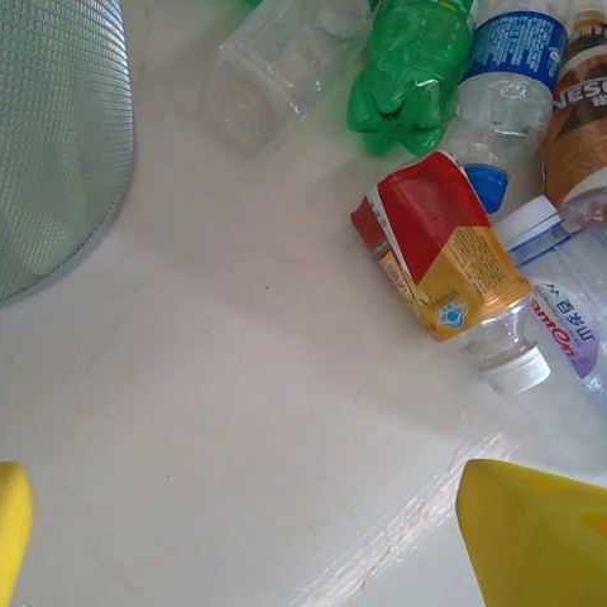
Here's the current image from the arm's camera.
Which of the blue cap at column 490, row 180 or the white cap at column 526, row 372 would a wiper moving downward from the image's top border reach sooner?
the blue cap
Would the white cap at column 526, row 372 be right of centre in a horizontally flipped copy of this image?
no
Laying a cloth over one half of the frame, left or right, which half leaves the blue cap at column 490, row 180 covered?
right
